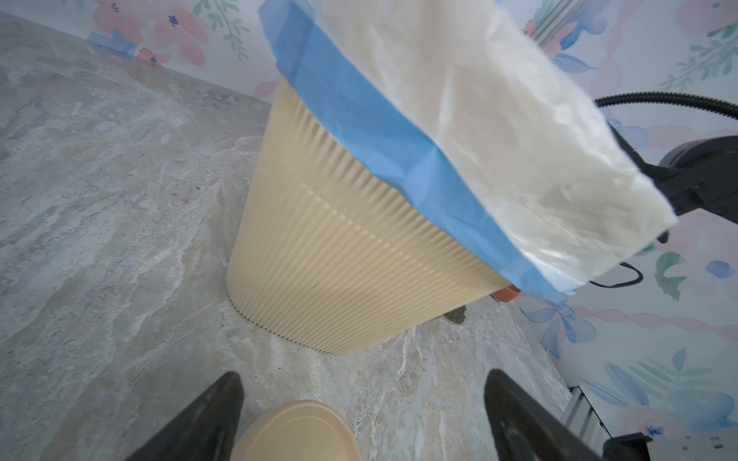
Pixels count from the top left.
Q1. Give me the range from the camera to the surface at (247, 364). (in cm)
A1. 25.6

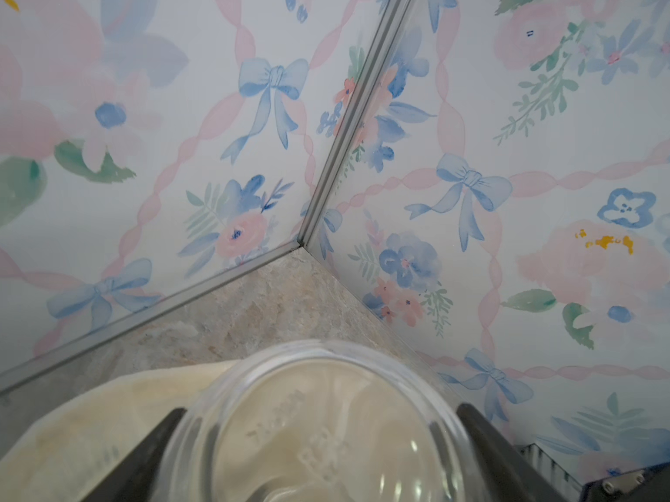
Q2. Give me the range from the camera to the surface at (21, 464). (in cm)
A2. 13.3

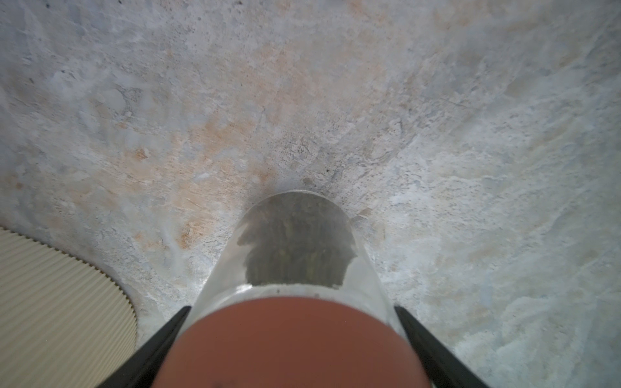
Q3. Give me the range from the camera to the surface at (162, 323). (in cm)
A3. 18.8

